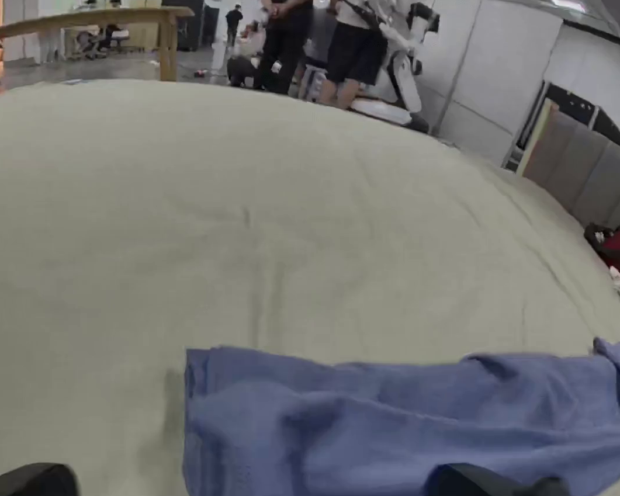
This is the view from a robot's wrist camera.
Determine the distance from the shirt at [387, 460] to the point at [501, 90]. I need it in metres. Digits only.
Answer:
3.39
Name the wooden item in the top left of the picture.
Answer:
A wooden table
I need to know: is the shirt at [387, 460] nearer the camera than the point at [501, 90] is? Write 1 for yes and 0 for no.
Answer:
1
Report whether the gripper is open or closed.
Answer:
Open
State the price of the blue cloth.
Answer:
The photo can't show what the blue cloth cost, so I can't tell.
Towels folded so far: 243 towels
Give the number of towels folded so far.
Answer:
243 towels
